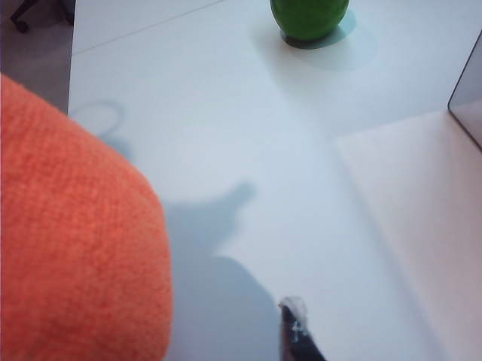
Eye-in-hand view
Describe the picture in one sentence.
A fuzzy orange object fills the left side of a white tabletop, with a shiny green round object at the top, part of a grey box-like object at the right edge and a dark tip at the bottom.
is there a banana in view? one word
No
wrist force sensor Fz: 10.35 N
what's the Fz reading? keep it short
10.35 N
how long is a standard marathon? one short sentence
A marathon is about 42.2 km long.
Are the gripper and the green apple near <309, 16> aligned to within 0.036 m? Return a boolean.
False
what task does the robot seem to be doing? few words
Probably tabletop pick-and-place
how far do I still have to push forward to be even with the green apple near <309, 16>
Approx. 0.305 m.
